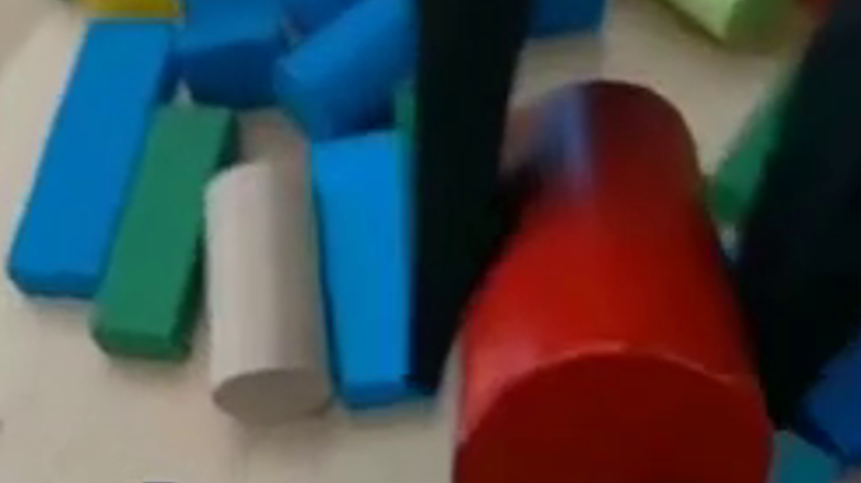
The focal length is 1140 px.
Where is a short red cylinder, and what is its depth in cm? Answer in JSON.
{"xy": [610, 390], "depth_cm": 10.3}
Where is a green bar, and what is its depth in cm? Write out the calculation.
Pixel: (152, 285)
Edge pixels: (120, 221), (202, 239)
Size in the image = √((202 − 120)² + (239 − 221)²) = 84 px
Actual size ≈ 2.4 cm
Distance = focal length × actual size ÷ size in the image = 1140 × 2.4 ÷ 84 = 32.6 cm
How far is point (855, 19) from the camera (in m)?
0.126
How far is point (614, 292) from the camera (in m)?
0.108
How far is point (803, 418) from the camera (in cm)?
26.0
